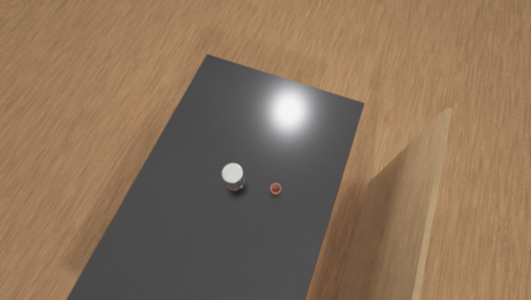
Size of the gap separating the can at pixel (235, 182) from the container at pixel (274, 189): 104 millimeters
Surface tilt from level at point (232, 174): 0°
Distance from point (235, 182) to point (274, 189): 168 millimeters
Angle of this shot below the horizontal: 67°
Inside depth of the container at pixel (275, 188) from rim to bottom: 25 millimeters
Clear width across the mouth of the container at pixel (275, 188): 34 millimeters
